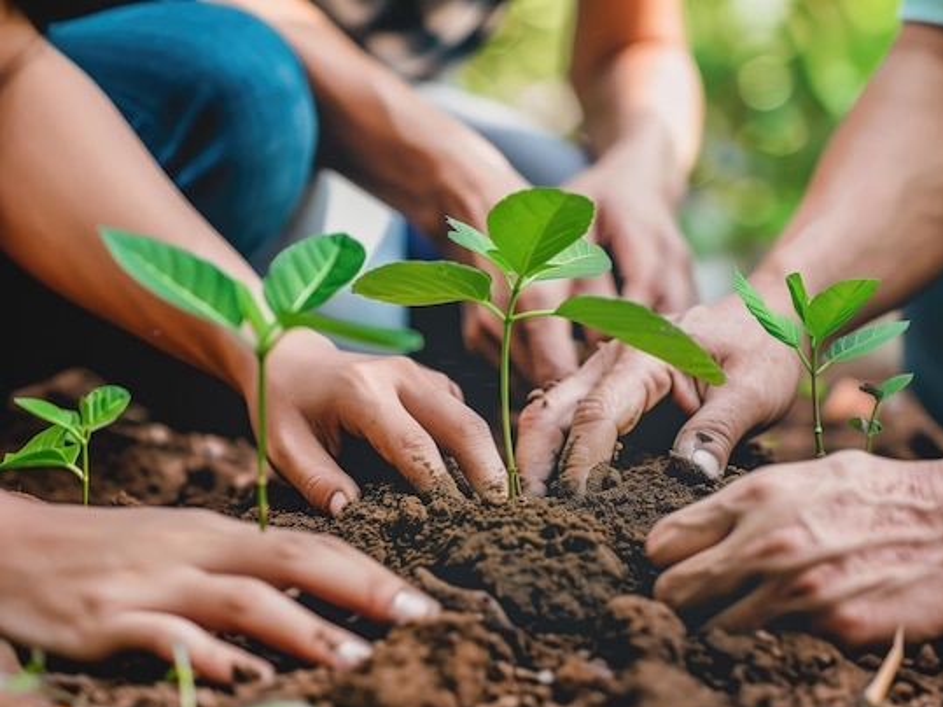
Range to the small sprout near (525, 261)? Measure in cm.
The small sprout near (525, 261) is at a depth of 70 cm.
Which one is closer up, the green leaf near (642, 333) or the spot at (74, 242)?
Between the green leaf near (642, 333) and the spot at (74, 242), the lens is nearest to the green leaf near (642, 333).
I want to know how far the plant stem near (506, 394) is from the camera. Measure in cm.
The range from the camera to the plant stem near (506, 394) is 73 cm.
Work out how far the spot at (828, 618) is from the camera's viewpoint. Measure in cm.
From the viewpoint of this photo, the spot at (828, 618) is 70 cm away.
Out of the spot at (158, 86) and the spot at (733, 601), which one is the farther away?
Depth comparison of the spot at (158, 86) and the spot at (733, 601): the farther is the spot at (158, 86).
